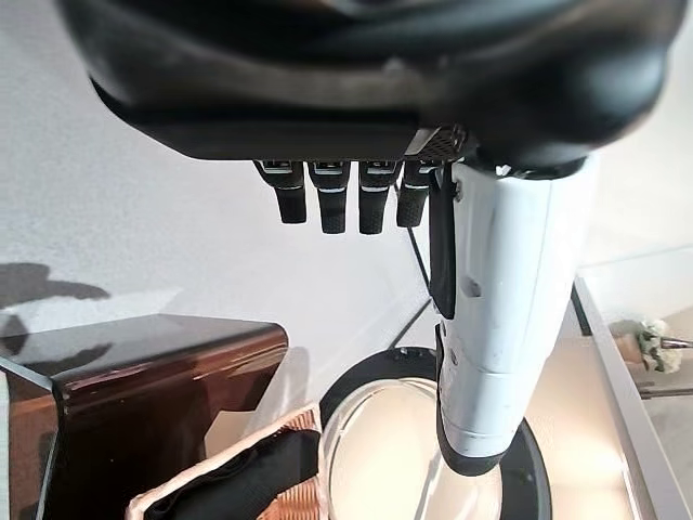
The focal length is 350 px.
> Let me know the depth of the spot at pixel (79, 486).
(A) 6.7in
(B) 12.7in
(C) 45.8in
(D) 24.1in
(B) 12.7in
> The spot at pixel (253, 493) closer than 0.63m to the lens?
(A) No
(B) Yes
(B) Yes
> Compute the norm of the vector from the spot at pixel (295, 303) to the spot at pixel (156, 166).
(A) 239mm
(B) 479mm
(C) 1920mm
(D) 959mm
(B) 479mm
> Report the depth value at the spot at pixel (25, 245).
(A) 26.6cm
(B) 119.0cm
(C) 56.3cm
(C) 56.3cm
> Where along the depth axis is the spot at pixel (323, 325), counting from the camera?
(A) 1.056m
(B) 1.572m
(A) 1.056m
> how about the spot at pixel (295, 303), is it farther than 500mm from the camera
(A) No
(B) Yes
(B) Yes
